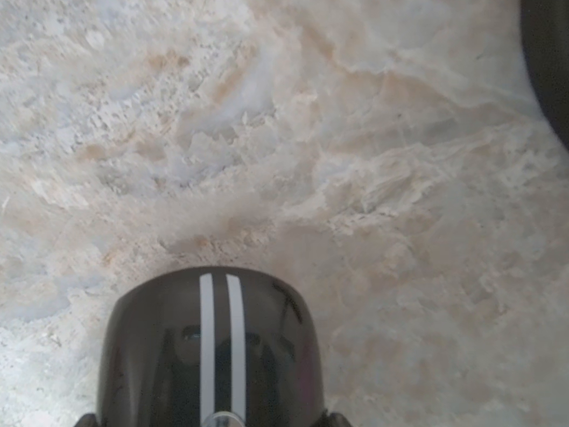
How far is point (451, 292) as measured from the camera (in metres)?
0.13

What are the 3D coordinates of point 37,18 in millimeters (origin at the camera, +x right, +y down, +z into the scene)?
(-73, -54, 96)

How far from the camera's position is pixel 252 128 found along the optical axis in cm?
11.2

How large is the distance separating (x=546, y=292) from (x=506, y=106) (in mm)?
56

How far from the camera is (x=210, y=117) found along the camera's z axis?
0.358ft

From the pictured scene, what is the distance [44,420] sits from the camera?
9.7 centimetres

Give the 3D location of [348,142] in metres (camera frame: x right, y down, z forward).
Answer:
(0.018, -0.020, 0.119)

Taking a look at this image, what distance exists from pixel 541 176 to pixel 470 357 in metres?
0.06

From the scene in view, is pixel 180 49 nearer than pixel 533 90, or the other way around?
pixel 180 49

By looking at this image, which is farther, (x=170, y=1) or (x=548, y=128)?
(x=548, y=128)

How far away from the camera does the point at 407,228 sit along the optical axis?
0.12 metres

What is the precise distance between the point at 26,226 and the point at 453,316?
13.6 centimetres

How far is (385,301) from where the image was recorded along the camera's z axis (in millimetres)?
123

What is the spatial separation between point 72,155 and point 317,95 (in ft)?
0.25

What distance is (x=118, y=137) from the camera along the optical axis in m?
0.10

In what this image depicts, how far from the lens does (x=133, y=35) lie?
103 mm

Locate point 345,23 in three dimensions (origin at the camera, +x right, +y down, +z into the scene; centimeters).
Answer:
(1.7, -5.4, 11.9)

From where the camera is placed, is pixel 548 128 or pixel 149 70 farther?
pixel 548 128

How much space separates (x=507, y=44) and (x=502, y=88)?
0.01 metres

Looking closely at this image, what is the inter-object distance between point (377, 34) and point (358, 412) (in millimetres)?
110

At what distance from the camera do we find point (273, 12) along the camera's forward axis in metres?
0.11
